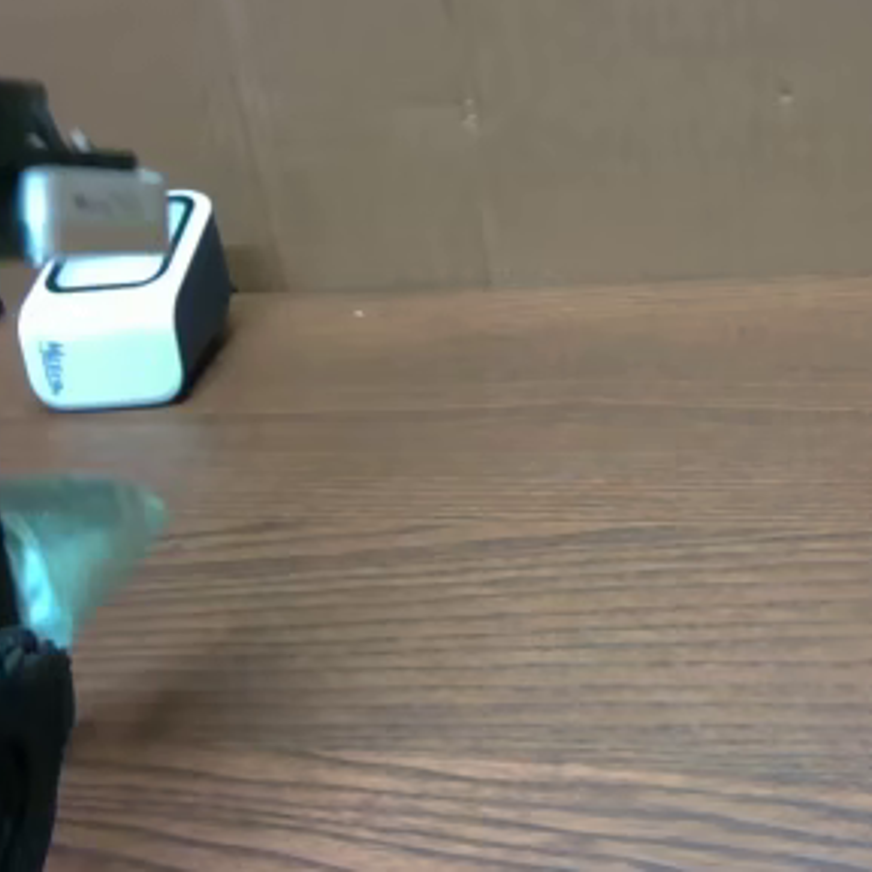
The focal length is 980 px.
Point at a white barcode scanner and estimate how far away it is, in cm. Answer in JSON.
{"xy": [119, 324], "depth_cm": 53.1}
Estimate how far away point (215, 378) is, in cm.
57.5
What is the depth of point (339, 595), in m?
0.390
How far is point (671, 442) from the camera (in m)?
0.467
